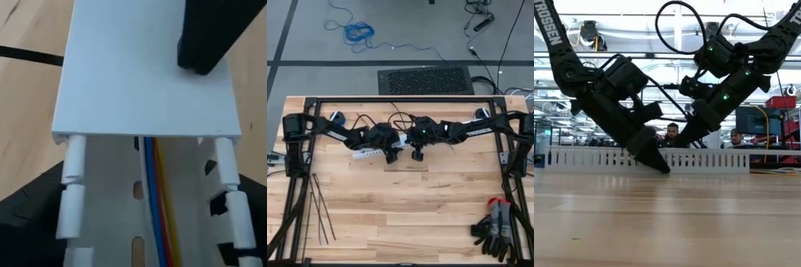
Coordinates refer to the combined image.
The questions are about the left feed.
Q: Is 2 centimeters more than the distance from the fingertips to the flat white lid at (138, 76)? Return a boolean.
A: false
